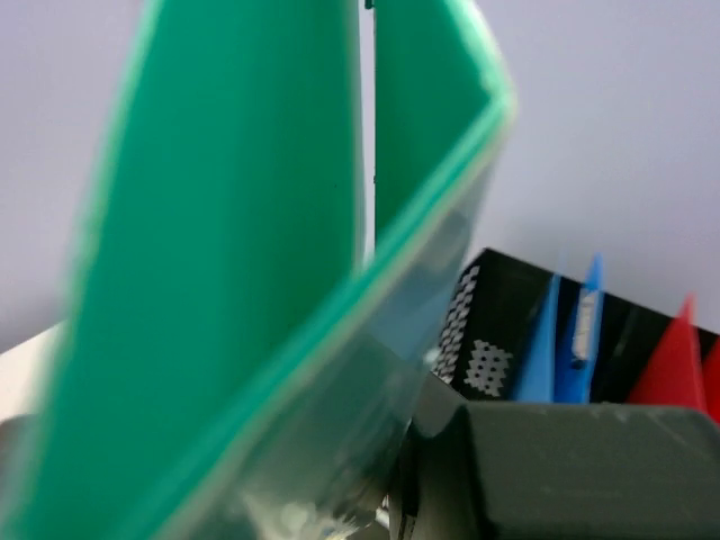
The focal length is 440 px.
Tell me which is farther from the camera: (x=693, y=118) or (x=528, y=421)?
(x=693, y=118)

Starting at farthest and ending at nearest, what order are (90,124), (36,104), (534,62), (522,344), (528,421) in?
(90,124)
(36,104)
(522,344)
(534,62)
(528,421)

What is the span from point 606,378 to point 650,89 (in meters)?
0.295

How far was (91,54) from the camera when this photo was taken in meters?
0.696

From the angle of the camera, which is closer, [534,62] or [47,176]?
[534,62]

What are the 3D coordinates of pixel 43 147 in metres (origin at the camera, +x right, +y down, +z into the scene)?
(-0.504, -0.196, 0.685)

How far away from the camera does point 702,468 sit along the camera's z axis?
3.1cm

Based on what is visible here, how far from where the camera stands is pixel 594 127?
0.432m

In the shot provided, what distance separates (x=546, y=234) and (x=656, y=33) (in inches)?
8.40

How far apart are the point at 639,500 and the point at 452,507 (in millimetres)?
18

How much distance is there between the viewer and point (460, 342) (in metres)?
0.590

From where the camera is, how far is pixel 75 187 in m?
0.747

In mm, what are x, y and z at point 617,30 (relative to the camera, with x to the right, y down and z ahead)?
(223, -215, 388)

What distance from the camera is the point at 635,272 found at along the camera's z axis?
0.474 meters

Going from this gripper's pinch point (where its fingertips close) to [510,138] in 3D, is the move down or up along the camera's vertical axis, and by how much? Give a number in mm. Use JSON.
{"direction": "up", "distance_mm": 169}

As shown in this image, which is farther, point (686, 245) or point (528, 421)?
point (686, 245)

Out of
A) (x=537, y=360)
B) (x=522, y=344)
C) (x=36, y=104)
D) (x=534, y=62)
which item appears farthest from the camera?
(x=36, y=104)

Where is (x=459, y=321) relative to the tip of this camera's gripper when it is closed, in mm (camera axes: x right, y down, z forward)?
(119, 37, 403)

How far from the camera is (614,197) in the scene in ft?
1.481

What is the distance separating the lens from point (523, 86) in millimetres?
450

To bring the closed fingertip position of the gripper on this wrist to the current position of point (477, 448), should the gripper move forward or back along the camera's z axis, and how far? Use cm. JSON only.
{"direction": "back", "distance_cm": 11.5}

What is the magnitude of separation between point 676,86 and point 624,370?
0.925 ft

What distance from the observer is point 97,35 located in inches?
27.36

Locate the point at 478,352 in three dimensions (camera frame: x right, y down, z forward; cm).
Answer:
(15.2, 10.7, 59.3)

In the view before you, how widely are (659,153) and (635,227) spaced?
0.078 m

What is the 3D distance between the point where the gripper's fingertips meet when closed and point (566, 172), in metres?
0.404

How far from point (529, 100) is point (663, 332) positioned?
269 millimetres
